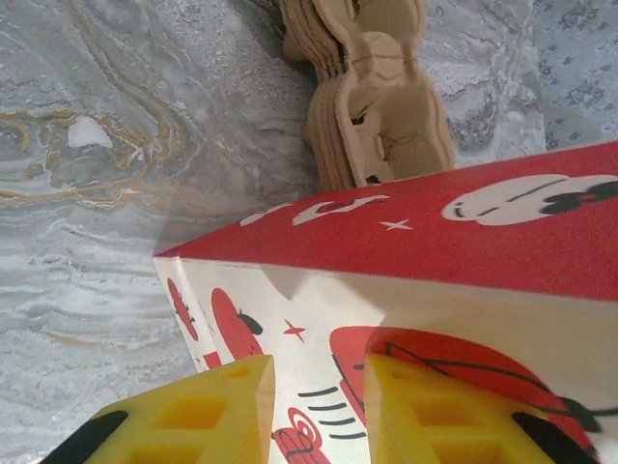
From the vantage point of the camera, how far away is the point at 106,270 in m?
0.213

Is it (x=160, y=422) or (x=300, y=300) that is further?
(x=300, y=300)

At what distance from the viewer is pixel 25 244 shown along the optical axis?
19.1 centimetres

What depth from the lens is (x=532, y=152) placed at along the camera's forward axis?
0.523 metres

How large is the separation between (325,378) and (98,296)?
0.160 metres

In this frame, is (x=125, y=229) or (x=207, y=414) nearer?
(x=207, y=414)

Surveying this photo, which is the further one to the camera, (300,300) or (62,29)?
(62,29)

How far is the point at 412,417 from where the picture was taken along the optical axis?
0.062 meters

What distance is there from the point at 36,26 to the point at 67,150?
0.065m

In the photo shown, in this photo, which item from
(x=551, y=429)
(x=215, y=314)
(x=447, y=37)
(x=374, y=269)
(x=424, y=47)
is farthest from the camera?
(x=447, y=37)

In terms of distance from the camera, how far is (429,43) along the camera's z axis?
1.289ft

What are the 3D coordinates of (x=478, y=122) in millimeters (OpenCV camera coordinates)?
(194, -130, 444)

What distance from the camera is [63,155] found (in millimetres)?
202

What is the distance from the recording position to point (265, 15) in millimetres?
278

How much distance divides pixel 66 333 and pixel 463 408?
20.9 centimetres

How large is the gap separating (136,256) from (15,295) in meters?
0.059

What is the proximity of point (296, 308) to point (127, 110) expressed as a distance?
0.182 metres

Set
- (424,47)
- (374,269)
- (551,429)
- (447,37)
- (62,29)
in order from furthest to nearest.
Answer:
(447,37) > (424,47) > (62,29) > (374,269) > (551,429)

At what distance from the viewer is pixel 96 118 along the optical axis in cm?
21.2

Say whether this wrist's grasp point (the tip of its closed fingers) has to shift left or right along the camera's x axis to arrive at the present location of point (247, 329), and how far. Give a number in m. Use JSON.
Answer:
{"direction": "left", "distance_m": 0.026}

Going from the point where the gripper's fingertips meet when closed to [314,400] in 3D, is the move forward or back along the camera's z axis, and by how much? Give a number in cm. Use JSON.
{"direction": "forward", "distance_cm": 2.6}

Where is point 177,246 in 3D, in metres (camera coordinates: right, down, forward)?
(-0.082, 0.009, 0.227)

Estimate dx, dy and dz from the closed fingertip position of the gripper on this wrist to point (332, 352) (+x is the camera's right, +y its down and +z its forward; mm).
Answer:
(4, -3, 8)

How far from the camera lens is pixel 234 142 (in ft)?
0.856

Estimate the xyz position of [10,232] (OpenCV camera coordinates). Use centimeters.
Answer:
(-15.2, 0.0, 18.8)

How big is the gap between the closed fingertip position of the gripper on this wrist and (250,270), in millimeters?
43
